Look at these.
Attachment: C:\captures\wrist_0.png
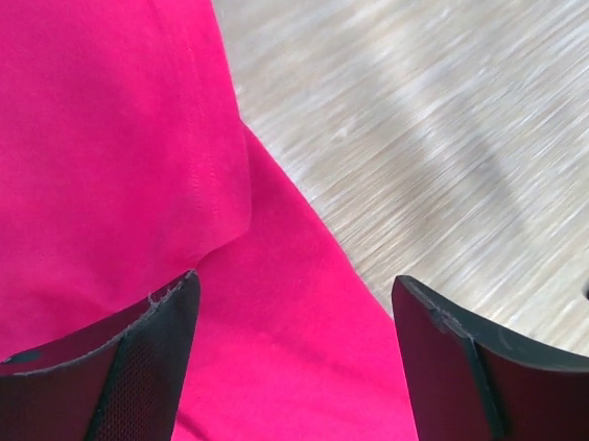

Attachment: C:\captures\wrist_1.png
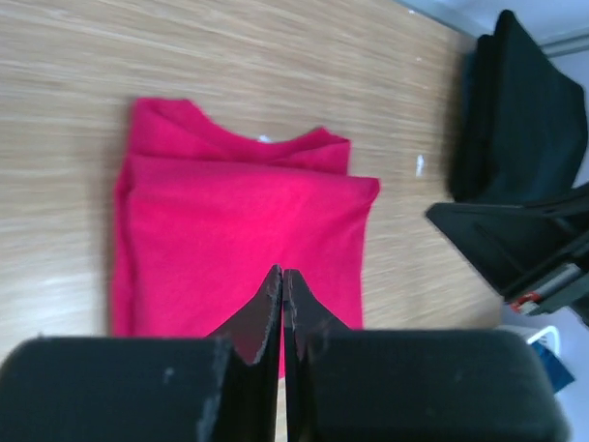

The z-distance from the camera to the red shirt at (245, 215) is 32 centimetres.
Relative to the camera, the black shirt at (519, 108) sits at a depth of 50 centimetres.
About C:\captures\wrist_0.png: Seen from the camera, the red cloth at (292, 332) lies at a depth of 21 centimetres.
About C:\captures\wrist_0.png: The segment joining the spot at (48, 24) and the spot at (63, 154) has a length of 5 centimetres.
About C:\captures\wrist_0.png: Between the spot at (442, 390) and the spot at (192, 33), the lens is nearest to the spot at (442, 390).
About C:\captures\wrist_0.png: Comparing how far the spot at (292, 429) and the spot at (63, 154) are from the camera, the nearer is the spot at (63, 154).
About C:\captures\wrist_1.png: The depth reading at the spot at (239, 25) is 32 centimetres.
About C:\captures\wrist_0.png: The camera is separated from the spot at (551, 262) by 28 centimetres.
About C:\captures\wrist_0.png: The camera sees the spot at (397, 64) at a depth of 23 centimetres.
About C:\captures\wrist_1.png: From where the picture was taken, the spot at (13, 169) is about 24 centimetres away.
